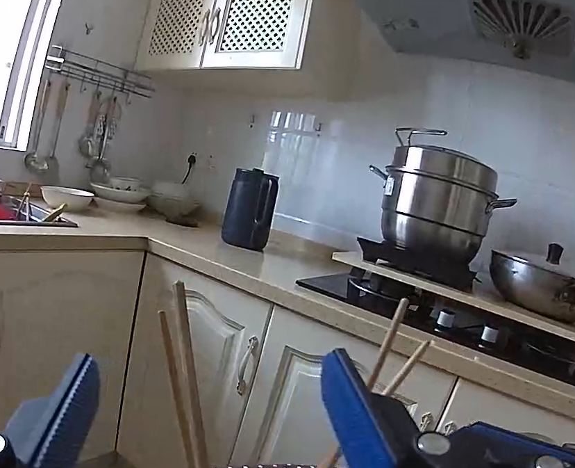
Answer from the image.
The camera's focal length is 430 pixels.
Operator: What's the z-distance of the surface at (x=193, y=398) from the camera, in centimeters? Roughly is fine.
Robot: 23 cm
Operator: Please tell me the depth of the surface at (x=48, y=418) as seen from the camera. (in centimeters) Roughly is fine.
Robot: 8 cm
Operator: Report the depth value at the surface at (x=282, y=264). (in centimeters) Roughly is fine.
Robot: 113 cm
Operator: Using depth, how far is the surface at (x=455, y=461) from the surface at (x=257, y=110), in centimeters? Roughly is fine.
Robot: 164 cm
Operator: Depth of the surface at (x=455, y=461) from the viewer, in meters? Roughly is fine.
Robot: 0.07 m
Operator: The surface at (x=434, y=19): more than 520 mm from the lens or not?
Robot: yes
